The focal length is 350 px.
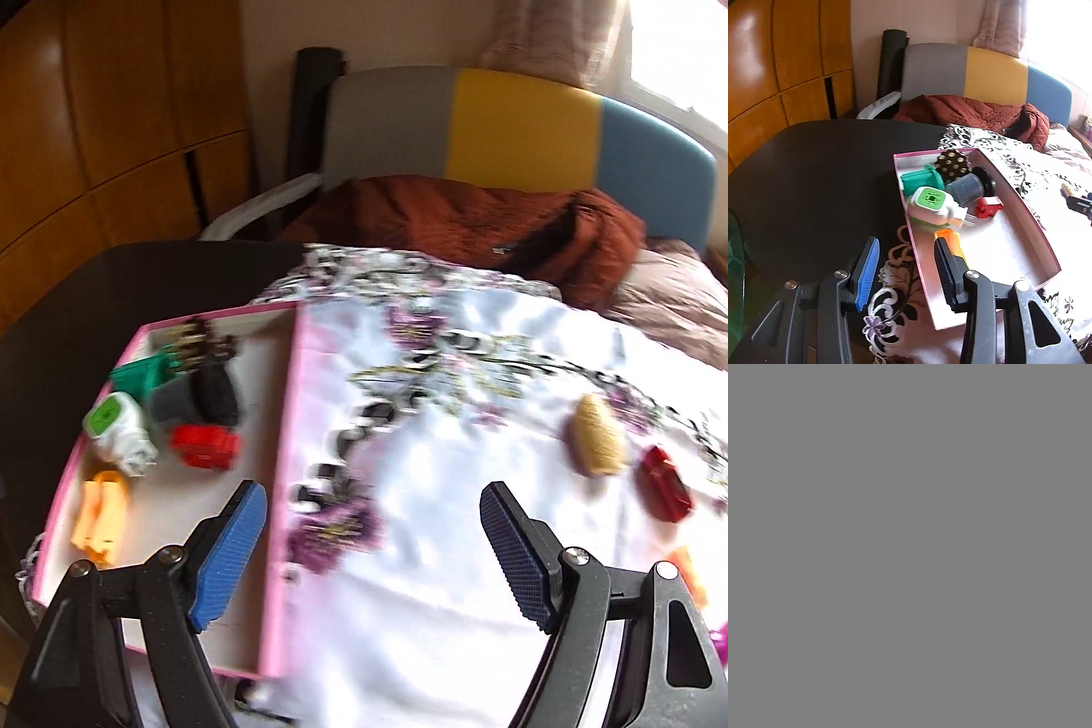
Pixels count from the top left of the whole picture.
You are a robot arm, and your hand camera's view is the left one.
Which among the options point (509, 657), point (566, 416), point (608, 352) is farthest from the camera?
point (608, 352)

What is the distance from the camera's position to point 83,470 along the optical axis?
20.2cm

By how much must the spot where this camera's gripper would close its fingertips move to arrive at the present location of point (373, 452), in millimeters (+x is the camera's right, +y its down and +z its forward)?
(2, 14, 105)

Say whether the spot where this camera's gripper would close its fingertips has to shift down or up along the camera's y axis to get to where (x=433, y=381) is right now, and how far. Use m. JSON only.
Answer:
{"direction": "up", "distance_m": 0.032}

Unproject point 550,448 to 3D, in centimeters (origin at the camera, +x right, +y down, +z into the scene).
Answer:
(14.1, 6.2, 22.7)

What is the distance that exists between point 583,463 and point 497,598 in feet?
0.410

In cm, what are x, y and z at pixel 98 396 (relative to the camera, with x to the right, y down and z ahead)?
(-28.7, 2.8, 28.9)

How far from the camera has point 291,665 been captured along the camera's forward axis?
0.127 metres

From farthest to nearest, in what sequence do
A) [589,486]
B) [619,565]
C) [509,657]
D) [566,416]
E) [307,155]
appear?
[307,155]
[566,416]
[589,486]
[619,565]
[509,657]

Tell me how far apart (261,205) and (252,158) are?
71.7cm

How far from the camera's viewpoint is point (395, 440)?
235 mm

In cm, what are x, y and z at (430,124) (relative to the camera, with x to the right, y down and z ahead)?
(16.7, -62.7, 72.6)

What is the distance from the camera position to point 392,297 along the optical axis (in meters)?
0.366

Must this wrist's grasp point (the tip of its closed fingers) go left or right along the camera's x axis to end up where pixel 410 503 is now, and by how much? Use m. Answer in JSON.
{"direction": "right", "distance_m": 0.025}

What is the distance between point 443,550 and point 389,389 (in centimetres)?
13.6

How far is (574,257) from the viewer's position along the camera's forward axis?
0.490 m

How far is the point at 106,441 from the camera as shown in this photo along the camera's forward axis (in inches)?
7.65

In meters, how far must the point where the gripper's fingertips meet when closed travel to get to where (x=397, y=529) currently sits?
0.083

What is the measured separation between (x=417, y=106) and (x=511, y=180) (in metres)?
0.316

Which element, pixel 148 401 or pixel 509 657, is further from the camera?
pixel 148 401

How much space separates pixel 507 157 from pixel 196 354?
0.823m

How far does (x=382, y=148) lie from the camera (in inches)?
31.94

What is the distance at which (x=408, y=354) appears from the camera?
0.307m

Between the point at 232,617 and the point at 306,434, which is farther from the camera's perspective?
the point at 306,434

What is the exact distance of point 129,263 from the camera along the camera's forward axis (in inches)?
21.57

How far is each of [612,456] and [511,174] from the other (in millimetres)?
760

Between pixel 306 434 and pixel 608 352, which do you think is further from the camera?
pixel 608 352
